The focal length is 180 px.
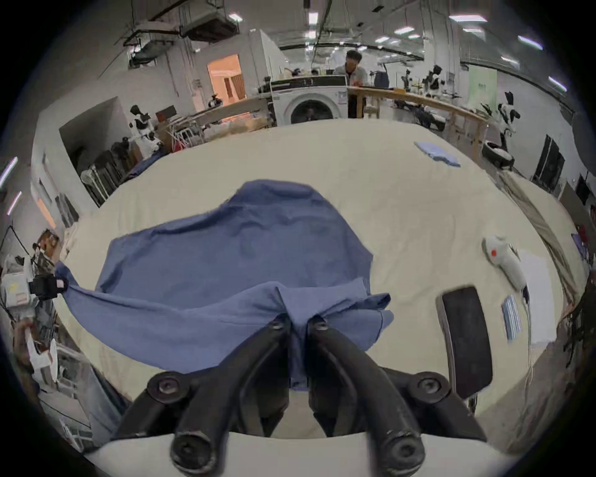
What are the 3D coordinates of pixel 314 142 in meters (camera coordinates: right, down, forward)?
(0.061, -0.346, 0.574)

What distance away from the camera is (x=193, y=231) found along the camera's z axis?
338 mm

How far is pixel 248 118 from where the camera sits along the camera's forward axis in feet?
5.616

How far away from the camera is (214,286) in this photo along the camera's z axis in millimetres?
253

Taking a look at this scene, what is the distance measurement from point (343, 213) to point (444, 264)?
20.1cm

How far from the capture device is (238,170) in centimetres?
49.7

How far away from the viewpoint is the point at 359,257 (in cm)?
24.7

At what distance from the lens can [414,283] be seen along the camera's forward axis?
8.38 inches

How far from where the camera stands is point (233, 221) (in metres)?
0.328

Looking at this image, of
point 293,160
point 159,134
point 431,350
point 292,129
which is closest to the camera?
point 431,350

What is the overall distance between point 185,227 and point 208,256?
114 mm

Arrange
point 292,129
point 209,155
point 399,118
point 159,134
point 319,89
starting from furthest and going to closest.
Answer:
point 399,118, point 159,134, point 319,89, point 292,129, point 209,155

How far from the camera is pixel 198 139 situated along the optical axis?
3561 mm

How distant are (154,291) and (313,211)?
34.2 centimetres

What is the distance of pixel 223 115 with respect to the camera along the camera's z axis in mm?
1249

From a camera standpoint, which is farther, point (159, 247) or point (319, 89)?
point (319, 89)

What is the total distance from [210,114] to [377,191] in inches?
63.68

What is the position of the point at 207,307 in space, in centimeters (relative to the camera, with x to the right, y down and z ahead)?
(-13.0, 10.0, 22.1)

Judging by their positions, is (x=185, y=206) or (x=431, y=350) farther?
(x=185, y=206)

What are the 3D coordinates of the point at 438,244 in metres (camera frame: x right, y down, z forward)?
(0.243, 0.010, 0.243)

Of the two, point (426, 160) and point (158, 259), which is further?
point (426, 160)

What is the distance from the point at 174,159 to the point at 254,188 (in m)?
0.850

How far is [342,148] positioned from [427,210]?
0.342 m
